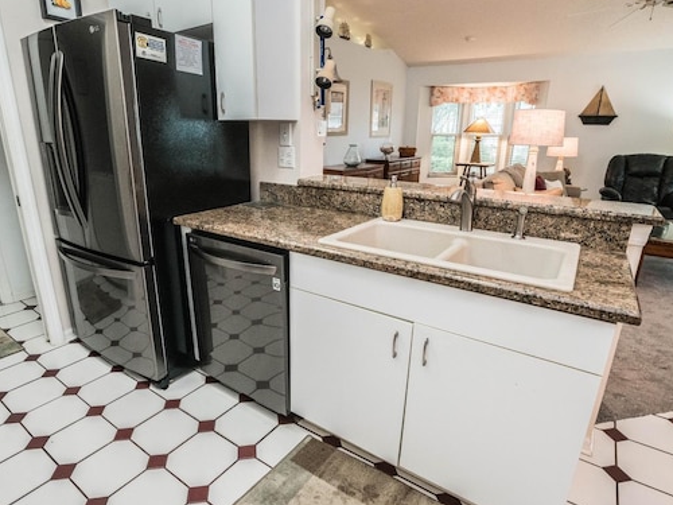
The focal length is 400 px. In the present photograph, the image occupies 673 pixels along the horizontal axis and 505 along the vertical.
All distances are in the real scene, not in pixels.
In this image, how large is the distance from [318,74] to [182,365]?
1633mm

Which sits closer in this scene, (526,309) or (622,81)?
(526,309)

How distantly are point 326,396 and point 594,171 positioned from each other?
6125mm

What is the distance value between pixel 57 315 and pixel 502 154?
6864 mm

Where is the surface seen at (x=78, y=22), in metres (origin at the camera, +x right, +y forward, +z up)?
(-1.03, 1.57, 0.92)

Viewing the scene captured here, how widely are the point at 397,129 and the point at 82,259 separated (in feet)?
20.0

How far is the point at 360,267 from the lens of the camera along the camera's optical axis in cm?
136

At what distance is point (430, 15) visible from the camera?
16.3ft

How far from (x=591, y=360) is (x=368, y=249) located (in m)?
0.69

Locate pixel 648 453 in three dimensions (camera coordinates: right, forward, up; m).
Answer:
(1.28, 1.71, -0.83)

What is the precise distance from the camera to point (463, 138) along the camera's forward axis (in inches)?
289

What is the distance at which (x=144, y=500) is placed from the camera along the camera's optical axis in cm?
139

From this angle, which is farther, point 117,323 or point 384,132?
point 384,132

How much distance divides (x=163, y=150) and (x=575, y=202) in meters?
1.71

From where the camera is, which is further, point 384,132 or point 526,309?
point 384,132

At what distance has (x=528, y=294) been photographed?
1070 mm

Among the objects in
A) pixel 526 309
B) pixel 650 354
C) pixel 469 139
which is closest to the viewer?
pixel 526 309

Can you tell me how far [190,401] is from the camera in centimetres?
190

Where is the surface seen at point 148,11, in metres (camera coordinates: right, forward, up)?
(-0.96, 2.03, 1.23)

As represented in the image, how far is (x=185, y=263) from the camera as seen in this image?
189 cm

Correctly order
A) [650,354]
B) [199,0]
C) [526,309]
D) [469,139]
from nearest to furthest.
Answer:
[526,309], [199,0], [650,354], [469,139]

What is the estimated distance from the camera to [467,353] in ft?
4.00

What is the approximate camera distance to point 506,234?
1.63 metres
